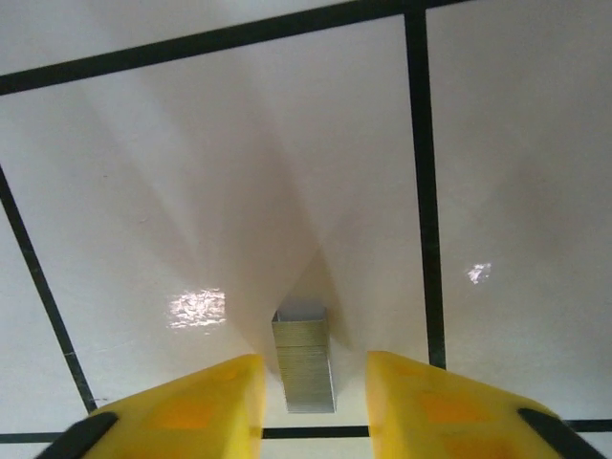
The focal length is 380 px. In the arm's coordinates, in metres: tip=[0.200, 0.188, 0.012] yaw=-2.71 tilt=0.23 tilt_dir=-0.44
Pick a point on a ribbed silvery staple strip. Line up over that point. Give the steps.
Ribbed silvery staple strip: pixel (300, 332)
Spot straight below the gripper: (314, 370)
Error right in the picture ≈ -0.004 m
Error up in the picture ≈ 0.011 m
Picture right, in the arm's axes = (cos(yaw), sin(yaw)) = (cos(-2.71), sin(-2.71)) = (-0.908, -0.418)
Picture up, in the arm's axes = (-sin(yaw), cos(yaw)) = (0.418, -0.908)
Move = error right × picture right + error up × picture up = -0.004 × (-0.908, -0.418) + 0.011 × (0.418, -0.908) = (0.008, -0.008) m
New position = tip + move = (0.200, 0.188) + (0.008, -0.008) = (0.208, 0.180) m
Distance to move = √(0.008² + (-0.008)²) = 0.011 m
Lined up to begin with (within 0.02 m)? 0.011 < 0.02, so yes
